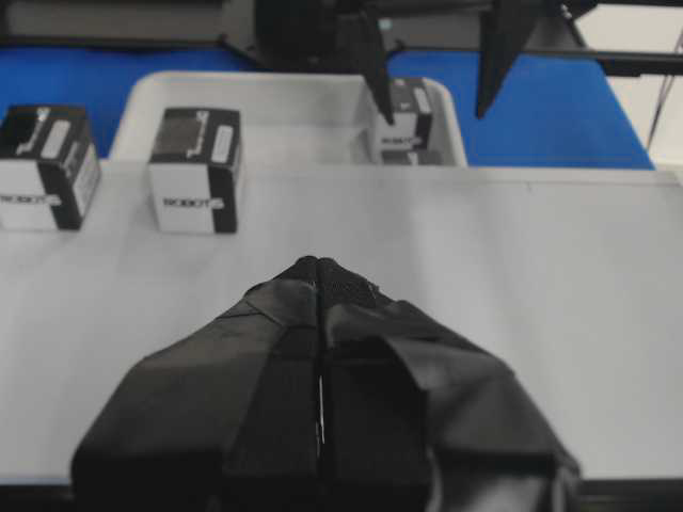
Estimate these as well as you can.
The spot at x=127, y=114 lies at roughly 57.5 centimetres from the camera.
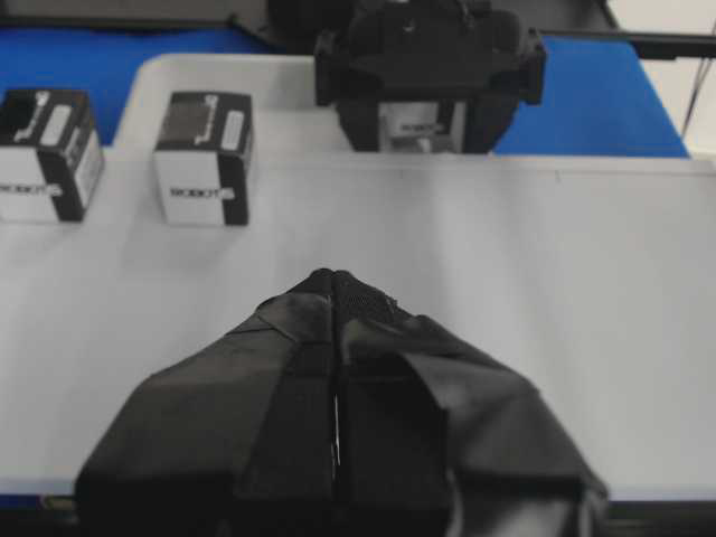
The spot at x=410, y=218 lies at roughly 43.7 centimetres from the camera.
